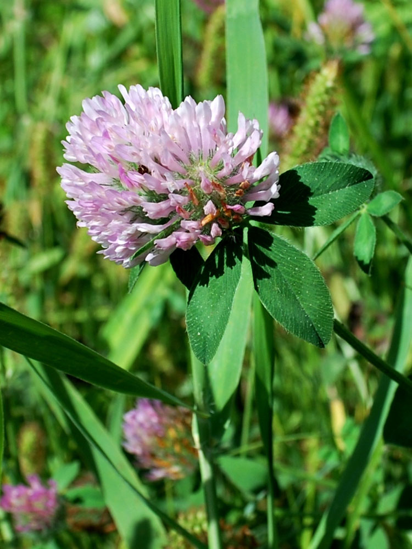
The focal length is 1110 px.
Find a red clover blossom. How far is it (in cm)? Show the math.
Position in the image: (162, 174)
Edges: (59, 171), (278, 177)
Apparent span = sqrt((278 - 59)^2 + (177 - 171)^2) = 219 px
Physical span: about 3.0 cm
Depth = focal length * physical span / apparent span = 1110 * 3.0 / 219 = 15.2 cm
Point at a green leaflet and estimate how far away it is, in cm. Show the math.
Position in the image: (213, 297)
Edges: (197, 357), (234, 233)
Apparent span = sqrt((234 - 197)^2 + (357 - 233)^2) = 129 px
Physical span: about 1.8 cm
Depth = focal length * physical span / apparent span = 1110 * 1.8 / 129 = 15.5 cm
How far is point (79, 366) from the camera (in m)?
0.157
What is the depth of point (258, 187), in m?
0.153
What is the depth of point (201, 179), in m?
0.152
